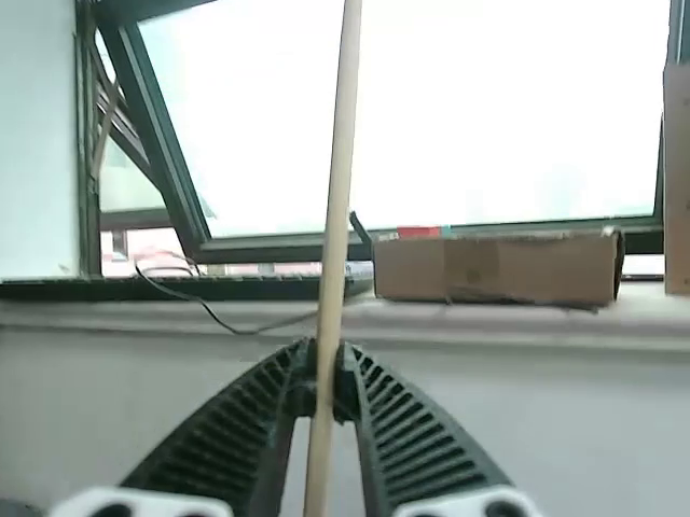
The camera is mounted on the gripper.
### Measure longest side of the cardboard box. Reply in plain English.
That's around 187 mm.

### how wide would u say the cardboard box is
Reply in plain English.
Probably around 52 mm.

